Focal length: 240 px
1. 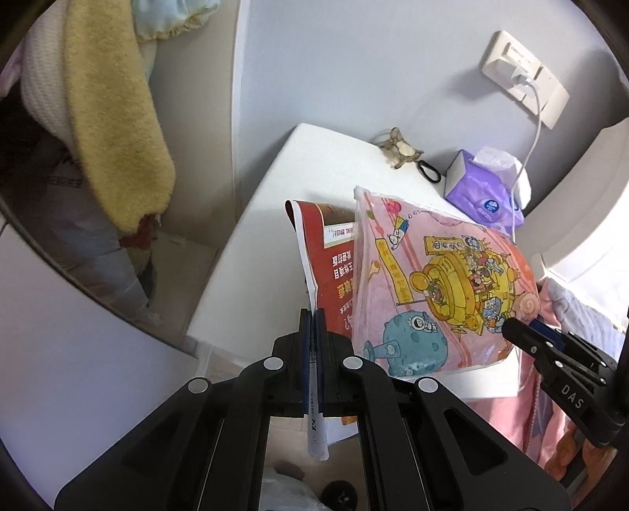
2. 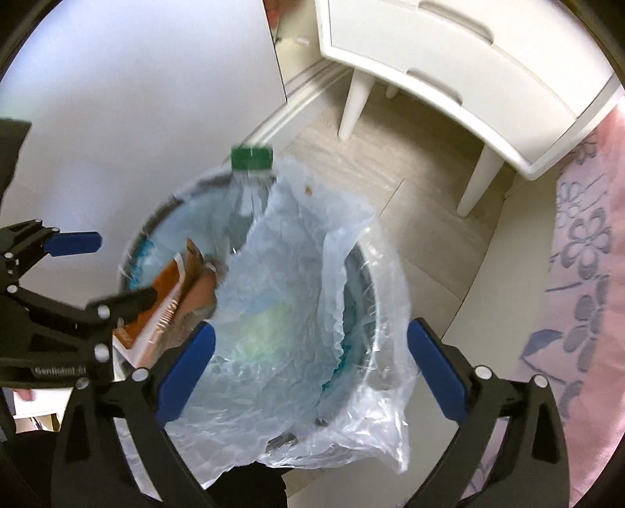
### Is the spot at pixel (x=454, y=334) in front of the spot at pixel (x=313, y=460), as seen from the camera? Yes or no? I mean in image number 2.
No

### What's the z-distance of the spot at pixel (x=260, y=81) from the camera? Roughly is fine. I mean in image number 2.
37 cm

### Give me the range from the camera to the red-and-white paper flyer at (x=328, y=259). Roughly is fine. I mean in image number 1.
15 cm

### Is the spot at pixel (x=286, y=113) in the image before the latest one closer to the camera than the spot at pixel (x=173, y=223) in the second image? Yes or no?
No

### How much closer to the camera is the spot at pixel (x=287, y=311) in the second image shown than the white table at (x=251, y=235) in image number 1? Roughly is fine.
5 cm

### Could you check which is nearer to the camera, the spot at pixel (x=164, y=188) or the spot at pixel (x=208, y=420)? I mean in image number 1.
The spot at pixel (x=208, y=420)

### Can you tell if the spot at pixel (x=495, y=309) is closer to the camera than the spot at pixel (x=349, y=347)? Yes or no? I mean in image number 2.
No

